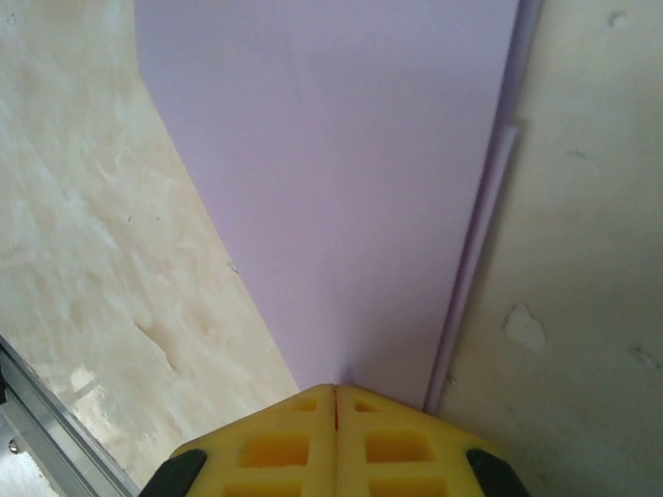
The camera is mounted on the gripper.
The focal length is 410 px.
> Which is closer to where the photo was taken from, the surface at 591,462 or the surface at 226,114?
surface at 591,462
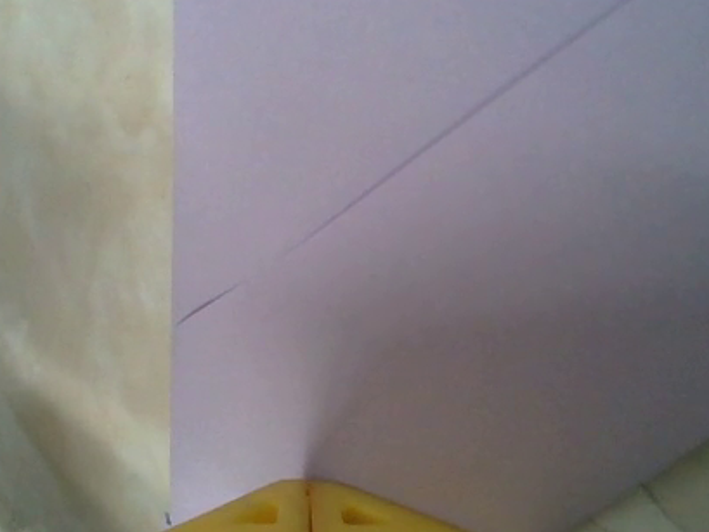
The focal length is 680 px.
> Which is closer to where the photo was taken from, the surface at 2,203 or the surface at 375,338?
surface at 375,338
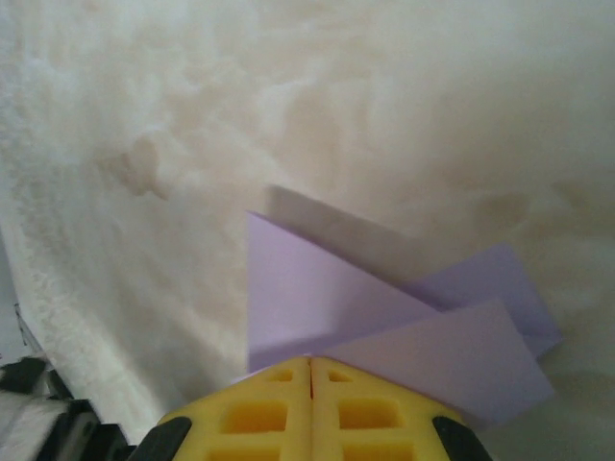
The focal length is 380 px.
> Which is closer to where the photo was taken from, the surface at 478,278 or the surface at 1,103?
surface at 478,278
